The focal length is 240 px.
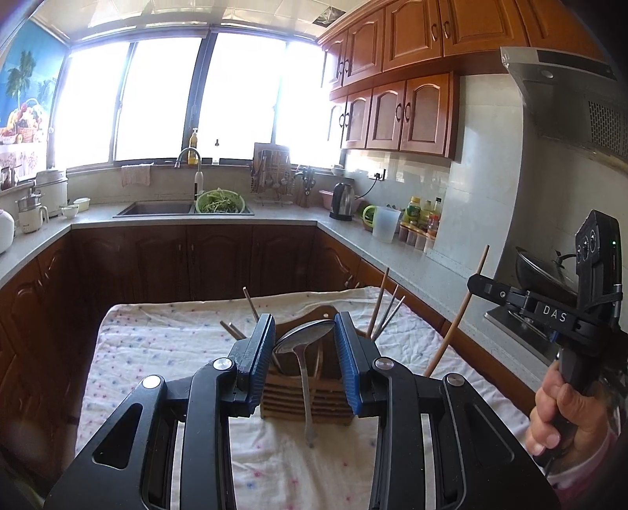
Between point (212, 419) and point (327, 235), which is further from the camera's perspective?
point (327, 235)

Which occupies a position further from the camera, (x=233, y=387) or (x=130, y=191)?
(x=130, y=191)

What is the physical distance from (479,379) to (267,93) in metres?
2.129

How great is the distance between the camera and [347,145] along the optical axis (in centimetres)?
151.4

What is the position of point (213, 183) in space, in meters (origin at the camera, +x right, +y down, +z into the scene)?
(-0.616, -0.511, 1.550)

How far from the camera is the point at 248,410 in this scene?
67 millimetres

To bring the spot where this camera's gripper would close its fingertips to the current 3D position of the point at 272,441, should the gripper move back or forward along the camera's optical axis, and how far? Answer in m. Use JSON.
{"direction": "forward", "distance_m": 0.141}

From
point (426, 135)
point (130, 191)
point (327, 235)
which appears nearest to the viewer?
point (426, 135)

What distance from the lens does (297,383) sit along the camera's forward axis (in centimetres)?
27.3

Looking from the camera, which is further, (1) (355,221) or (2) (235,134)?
(2) (235,134)

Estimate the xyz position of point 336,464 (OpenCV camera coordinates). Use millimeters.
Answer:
(48, 288, 242)

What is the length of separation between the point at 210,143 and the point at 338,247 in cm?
123.5

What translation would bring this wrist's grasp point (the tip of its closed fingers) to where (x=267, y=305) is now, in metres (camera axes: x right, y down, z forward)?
(-0.084, 0.081, 0.442)

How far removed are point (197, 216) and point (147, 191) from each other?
0.630 m

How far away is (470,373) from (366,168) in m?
1.697

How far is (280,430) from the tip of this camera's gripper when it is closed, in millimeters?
276

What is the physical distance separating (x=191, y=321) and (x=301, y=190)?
1.347 metres

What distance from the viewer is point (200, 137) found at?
5.096 feet

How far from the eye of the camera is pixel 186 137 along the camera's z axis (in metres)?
1.518

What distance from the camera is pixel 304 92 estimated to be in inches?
67.09

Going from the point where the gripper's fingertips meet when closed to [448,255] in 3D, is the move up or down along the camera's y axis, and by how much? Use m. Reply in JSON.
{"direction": "up", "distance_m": 0.041}

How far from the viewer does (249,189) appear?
5.416 ft

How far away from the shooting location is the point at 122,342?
14.78 inches

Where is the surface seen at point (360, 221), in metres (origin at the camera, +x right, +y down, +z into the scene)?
(0.367, -0.226, 1.498)

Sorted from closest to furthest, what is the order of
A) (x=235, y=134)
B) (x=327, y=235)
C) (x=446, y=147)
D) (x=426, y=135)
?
(x=446, y=147) → (x=426, y=135) → (x=327, y=235) → (x=235, y=134)

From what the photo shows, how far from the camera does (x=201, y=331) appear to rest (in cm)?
46.9

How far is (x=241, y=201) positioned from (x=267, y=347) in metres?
1.427
